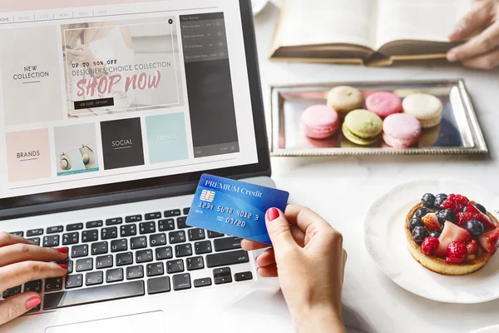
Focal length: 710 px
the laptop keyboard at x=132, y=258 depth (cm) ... 69
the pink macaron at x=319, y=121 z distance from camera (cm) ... 79
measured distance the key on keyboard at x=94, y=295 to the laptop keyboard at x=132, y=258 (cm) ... 5
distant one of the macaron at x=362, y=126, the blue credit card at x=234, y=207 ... macaron
